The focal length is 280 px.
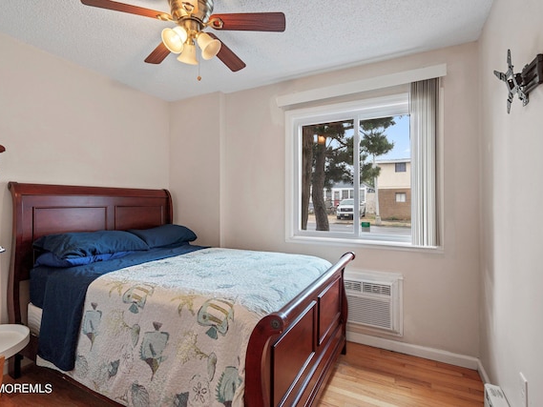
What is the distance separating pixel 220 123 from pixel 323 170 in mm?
1314

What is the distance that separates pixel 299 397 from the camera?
1538 mm

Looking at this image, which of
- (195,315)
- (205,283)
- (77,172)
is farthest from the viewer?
(77,172)

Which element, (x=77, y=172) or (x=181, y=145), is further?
(x=181, y=145)

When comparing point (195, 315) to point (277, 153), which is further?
point (277, 153)

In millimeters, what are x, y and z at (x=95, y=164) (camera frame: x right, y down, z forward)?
(-1746, -389, 2756)

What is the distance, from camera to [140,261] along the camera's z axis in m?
2.21

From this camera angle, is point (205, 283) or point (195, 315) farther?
point (205, 283)

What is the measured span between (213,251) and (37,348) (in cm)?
146

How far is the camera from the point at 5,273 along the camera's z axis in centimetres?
212

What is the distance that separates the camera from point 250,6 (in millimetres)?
1852

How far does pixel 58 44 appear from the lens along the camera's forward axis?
2.25 metres

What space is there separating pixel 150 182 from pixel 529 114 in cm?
332

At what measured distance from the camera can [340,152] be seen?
291 centimetres

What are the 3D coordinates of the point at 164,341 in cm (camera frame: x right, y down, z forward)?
(-54, 70, 142)

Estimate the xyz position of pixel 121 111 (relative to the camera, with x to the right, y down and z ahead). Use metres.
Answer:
(-1.61, -0.98, 2.99)

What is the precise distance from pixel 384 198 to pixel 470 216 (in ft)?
2.26

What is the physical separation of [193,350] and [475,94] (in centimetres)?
264

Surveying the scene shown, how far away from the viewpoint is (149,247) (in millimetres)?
2679

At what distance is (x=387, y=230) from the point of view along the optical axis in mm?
2710

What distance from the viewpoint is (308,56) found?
2.49m

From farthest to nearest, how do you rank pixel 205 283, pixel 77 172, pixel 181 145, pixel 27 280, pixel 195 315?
1. pixel 181 145
2. pixel 77 172
3. pixel 27 280
4. pixel 205 283
5. pixel 195 315

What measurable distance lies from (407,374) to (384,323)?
402 millimetres
